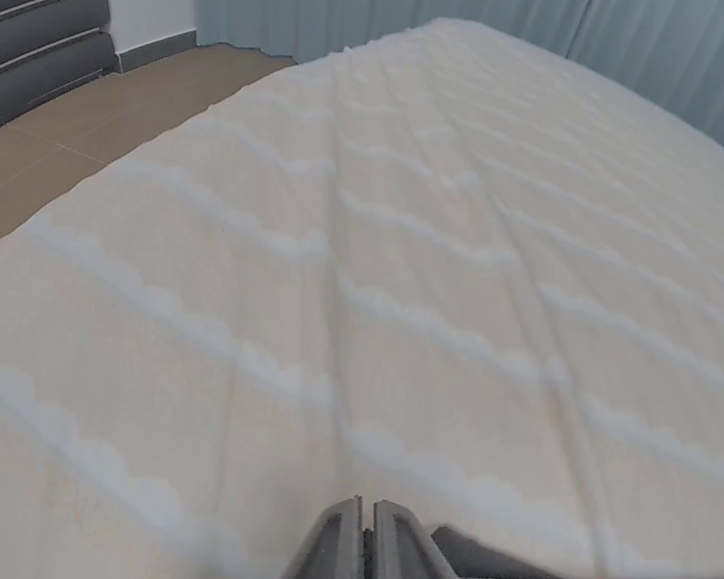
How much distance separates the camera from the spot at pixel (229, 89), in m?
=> 1.35 m
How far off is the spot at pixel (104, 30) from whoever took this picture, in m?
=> 1.23 m
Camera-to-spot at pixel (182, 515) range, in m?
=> 0.12 m
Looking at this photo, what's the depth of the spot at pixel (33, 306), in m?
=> 0.16 m
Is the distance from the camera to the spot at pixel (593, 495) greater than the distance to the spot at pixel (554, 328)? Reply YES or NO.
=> NO
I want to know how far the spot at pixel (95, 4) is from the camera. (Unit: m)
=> 1.12 m
